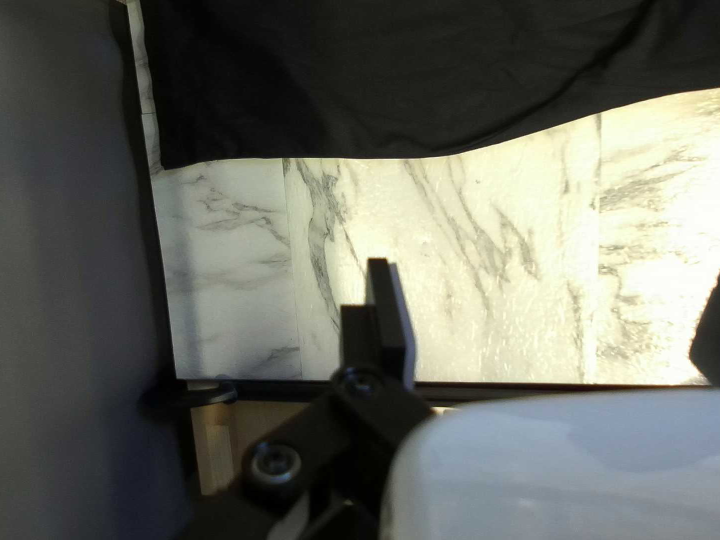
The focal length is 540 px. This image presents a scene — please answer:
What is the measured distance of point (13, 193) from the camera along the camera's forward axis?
1.445 feet

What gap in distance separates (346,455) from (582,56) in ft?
1.664

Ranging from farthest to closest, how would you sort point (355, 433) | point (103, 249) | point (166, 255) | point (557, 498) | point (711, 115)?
point (166, 255), point (103, 249), point (711, 115), point (355, 433), point (557, 498)

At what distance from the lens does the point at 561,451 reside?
0.071m

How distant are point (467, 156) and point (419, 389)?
0.808ft

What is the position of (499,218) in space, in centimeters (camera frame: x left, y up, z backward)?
(-13.6, 5.0, -54.4)

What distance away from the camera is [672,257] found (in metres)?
0.526

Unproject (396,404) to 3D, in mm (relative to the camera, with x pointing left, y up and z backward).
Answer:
(-6, -24, -96)

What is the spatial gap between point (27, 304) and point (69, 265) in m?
0.061

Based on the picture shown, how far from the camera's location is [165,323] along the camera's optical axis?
0.625 meters

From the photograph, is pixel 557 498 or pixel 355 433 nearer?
pixel 557 498

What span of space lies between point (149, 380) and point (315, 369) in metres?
0.202

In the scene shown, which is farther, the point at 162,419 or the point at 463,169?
the point at 162,419

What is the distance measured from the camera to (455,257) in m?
0.558

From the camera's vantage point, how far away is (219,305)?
0.608 meters

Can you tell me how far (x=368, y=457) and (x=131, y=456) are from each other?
0.581 m

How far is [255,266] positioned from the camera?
0.593 metres

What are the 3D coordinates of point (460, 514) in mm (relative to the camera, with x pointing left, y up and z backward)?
(-12, -29, -64)

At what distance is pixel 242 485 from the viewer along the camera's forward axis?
3.47 inches

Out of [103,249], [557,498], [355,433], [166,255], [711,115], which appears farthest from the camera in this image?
[166,255]

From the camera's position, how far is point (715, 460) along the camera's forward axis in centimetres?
7.0

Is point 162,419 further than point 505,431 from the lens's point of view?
Yes

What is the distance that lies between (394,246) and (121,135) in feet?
1.056
